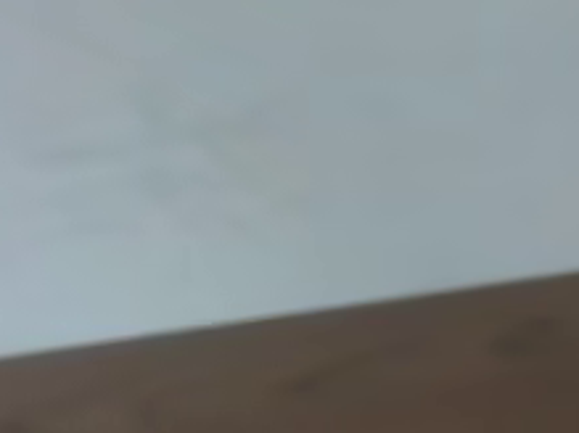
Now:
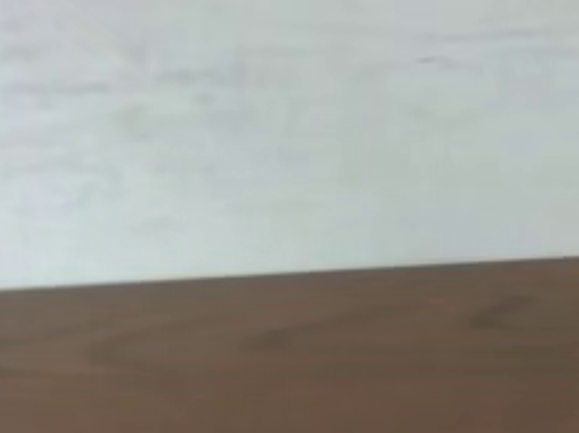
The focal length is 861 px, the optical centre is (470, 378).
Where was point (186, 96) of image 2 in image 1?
[201, 145]
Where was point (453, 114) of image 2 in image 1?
[469, 138]
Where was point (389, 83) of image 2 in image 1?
[402, 112]
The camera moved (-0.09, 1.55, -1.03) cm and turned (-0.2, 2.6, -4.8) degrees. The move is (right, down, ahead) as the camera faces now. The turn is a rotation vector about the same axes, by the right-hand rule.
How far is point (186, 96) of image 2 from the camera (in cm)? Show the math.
Match in image 1: (201, 145)
Lens distortion: small
With the camera's turn undone = (201, 145) rotated by (0.2, -2.6, 4.8) degrees = (178, 115)
Parallax in y = 115 - 96 = 19 px
Pixels from centre = 115 - 378 = -263 px
Depth = (focal length × move down - pixels from centre × move ahead) / parallax = (861 × 1.55 - (-263) × (-1.03)) / 19 = (1334.55 - 270.89) / 19 = 1063.66 / 19 = 56.0 cm
